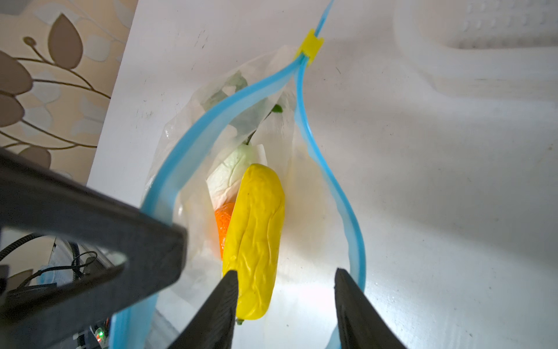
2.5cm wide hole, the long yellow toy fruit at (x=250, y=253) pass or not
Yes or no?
No
